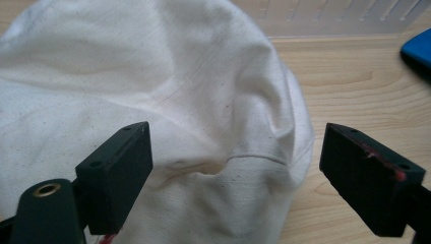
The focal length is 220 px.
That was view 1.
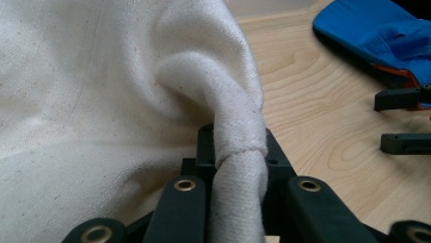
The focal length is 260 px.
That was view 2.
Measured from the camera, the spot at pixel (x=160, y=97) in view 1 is 0.220m away.
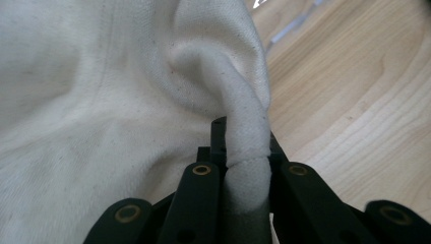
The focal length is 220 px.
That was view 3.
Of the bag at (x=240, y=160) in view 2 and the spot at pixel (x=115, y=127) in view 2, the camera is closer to the bag at (x=240, y=160) in view 2.
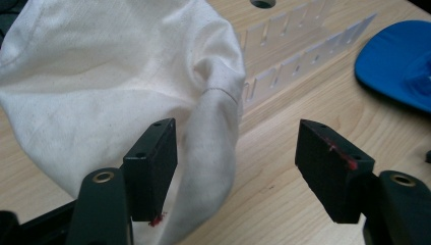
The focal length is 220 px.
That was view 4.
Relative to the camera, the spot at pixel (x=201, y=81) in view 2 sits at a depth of 0.100m.
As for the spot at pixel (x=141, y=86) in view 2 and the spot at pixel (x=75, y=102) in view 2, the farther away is the spot at pixel (x=75, y=102) in view 2.
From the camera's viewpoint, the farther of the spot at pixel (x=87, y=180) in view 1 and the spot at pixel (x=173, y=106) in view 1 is the spot at pixel (x=173, y=106) in view 1.
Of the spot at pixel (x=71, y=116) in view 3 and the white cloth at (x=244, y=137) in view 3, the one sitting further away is the spot at pixel (x=71, y=116) in view 3.
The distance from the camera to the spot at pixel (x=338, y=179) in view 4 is 0.075m.
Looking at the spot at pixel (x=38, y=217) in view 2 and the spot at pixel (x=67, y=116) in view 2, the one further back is the spot at pixel (x=67, y=116) in view 2.
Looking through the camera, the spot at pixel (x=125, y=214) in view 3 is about 0.056m away.
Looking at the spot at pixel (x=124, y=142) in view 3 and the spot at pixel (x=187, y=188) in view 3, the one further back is the spot at pixel (x=124, y=142) in view 3.
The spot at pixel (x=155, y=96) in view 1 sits 0.219m from the camera.
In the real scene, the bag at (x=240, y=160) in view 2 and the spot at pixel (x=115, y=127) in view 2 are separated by 0.110m, point to point.
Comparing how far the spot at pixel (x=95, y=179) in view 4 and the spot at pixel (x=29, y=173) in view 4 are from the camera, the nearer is the spot at pixel (x=95, y=179) in view 4.
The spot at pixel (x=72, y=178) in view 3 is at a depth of 0.127m.
